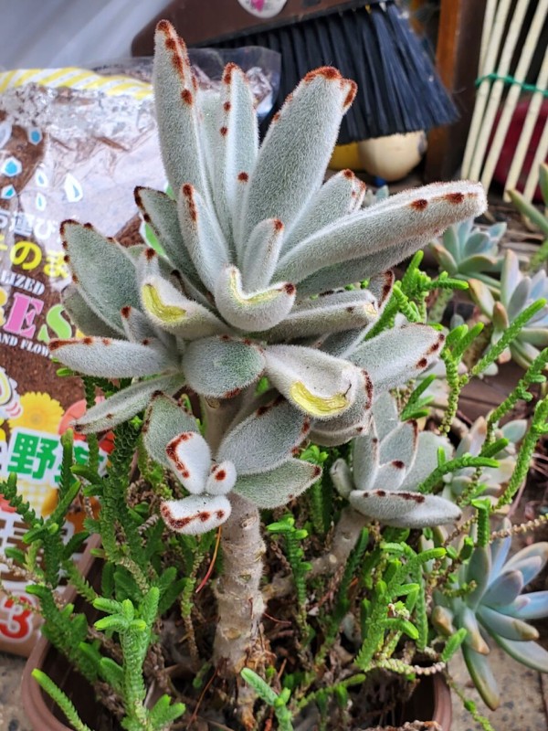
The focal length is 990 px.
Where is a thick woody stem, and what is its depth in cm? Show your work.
Location: (239, 587)
Edge pixels: (234, 671), (245, 501)
Size in the image = sqrt((245 - 234)^2 + (671 - 501)^2) = 170 px
Actual size ≈ 6.6 cm
Depth = focal length * actual size / size in the image = 990 * 6.6 / 170 = 38.4 cm
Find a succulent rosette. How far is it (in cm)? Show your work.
Location: (252, 262)
Edge pixels: (66, 365), (479, 185)
Size in the image = sqrt((479 - 66)^2 + (365 - 185)^2) = 451 px
Actual size ≈ 14.7 cm
Depth = focal length * actual size / size in the image = 990 * 14.7 / 451 = 32.3 cm
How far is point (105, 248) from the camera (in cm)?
34.8
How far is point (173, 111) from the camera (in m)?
0.320
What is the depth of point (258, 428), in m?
0.328
